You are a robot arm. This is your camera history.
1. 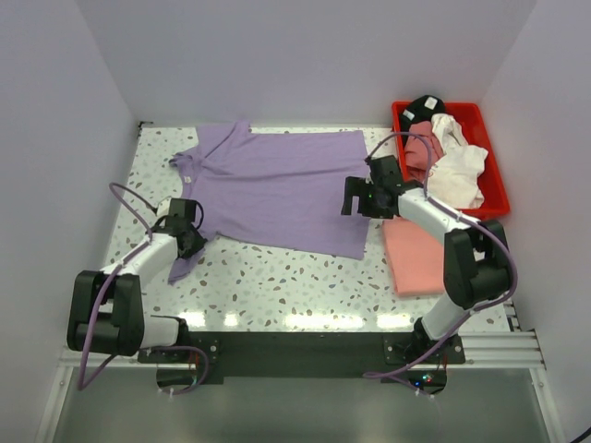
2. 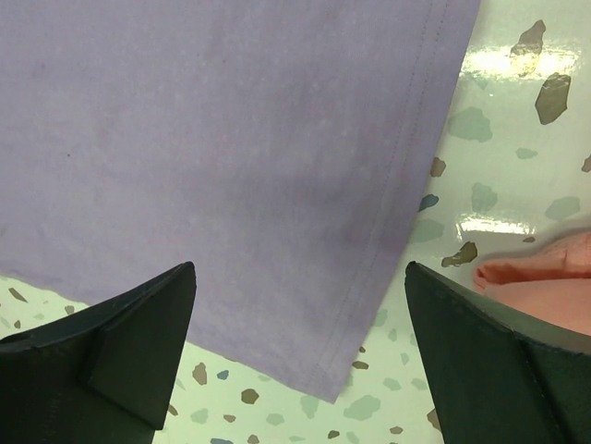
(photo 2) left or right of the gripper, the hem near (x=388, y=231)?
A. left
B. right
B
